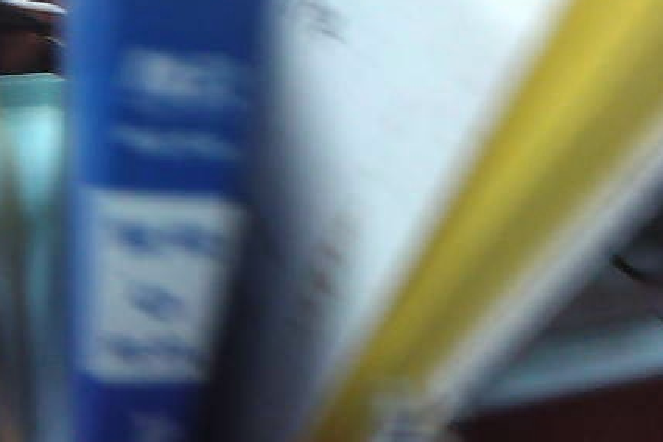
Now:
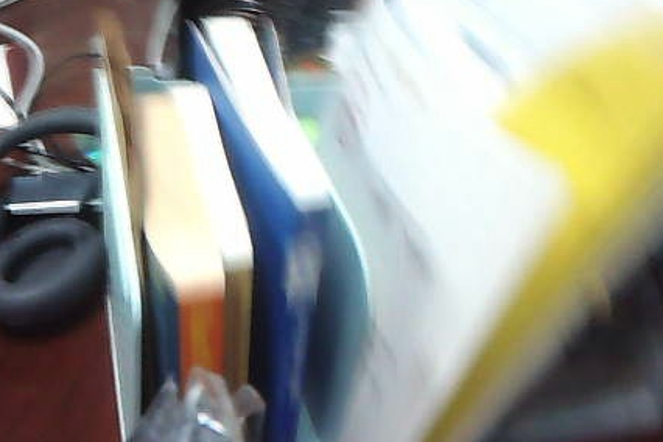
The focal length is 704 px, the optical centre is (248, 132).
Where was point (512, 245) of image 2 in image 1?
out of view
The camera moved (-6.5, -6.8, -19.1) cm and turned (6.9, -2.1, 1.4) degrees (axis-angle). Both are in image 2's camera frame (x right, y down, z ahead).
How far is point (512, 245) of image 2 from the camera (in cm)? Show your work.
In image 1: out of view, so can't triangulate
Depth ~ 28.5 cm
